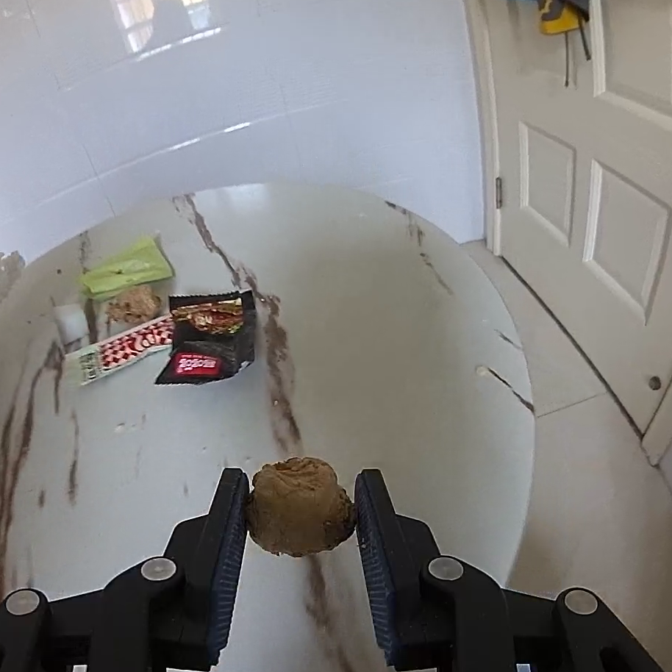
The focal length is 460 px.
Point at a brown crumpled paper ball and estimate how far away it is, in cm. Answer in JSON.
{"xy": [300, 515], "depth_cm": 10.7}
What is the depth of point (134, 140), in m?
1.127
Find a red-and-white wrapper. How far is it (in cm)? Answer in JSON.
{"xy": [126, 356], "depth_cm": 25.7}
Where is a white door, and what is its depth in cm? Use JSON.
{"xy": [596, 191], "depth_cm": 78.0}
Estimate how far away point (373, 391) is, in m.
0.202
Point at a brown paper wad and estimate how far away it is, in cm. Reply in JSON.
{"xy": [133, 303], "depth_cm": 29.1}
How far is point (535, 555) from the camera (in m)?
0.747
